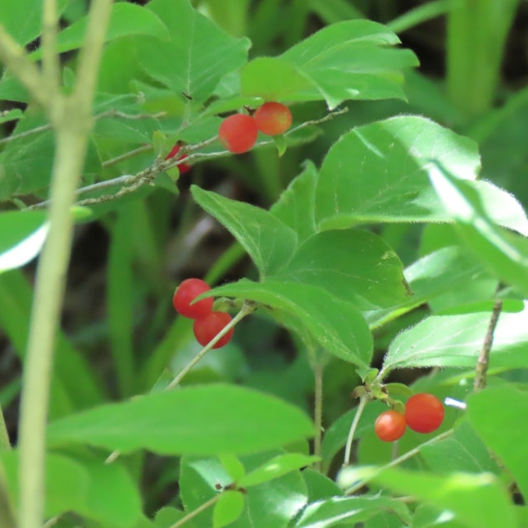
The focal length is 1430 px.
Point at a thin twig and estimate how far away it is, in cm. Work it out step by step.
Location: (212, 343)
Edges: (166, 389), (252, 302)
Span in the image = √((252 − 166)² + (389 − 302)²) = 122 px
True span ≈ 2.4 cm
Depth = focal length × true span / span in the image = 1430 × 2.4 / 122 = 28.1 cm
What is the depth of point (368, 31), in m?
0.284
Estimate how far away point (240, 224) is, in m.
0.289
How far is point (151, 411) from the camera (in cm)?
19.9
